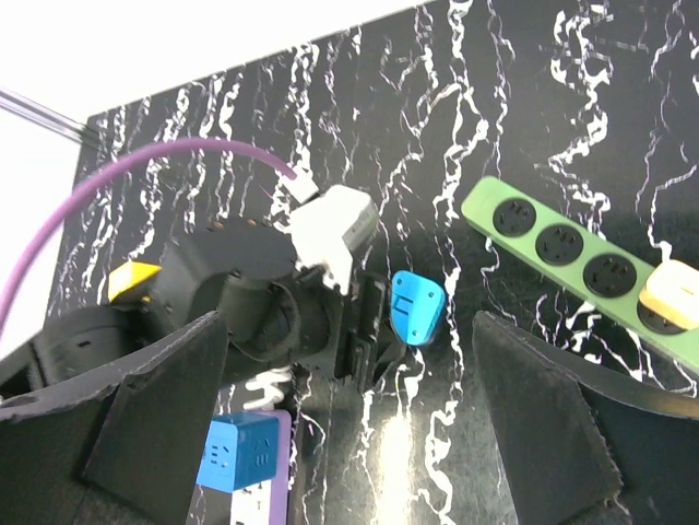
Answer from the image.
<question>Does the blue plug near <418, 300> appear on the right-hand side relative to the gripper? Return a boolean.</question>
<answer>True</answer>
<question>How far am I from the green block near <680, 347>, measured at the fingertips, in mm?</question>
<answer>That's about 287 mm.</answer>
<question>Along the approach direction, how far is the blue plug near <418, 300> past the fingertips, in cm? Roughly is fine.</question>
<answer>16 cm forward.</answer>
